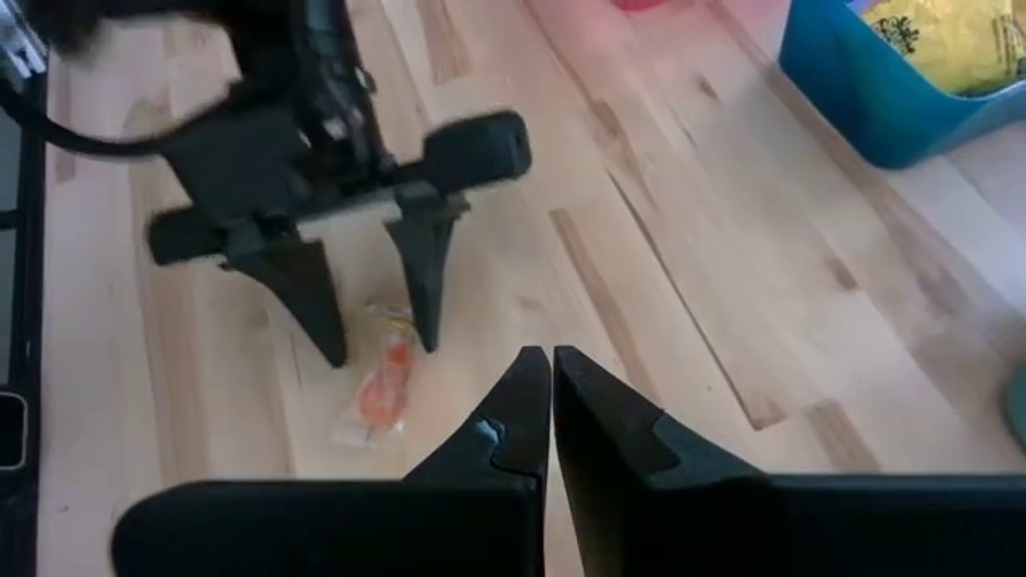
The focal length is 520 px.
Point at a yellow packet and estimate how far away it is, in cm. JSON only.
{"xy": [956, 37], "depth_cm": 25.0}
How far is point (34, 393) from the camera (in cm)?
30.2
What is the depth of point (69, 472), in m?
0.281
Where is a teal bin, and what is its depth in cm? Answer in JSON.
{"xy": [903, 121], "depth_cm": 26.0}
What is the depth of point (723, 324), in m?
0.271
